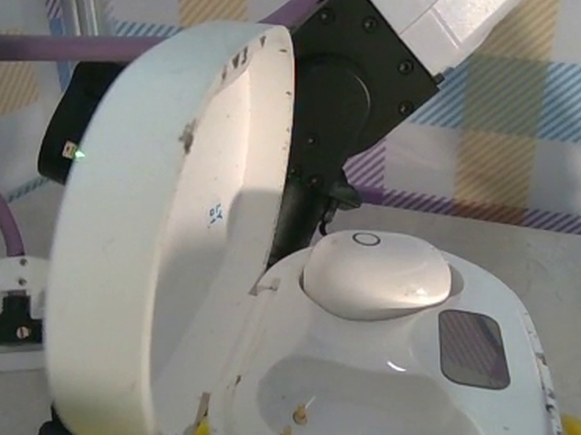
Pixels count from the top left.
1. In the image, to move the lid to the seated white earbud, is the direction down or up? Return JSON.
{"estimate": "down"}
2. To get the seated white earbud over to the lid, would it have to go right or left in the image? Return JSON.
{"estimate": "left"}
